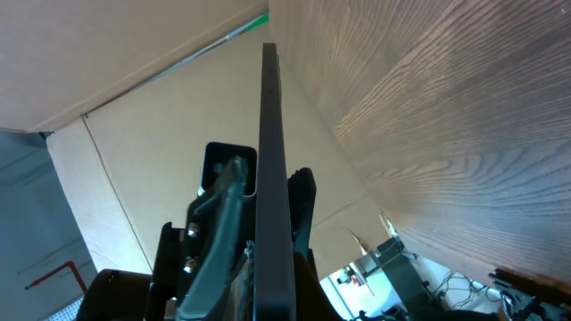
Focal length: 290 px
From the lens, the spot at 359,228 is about 86.0 centimetres away.
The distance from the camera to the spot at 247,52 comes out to 95.5 centimetres.
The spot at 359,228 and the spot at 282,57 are 59.3 centimetres apart.
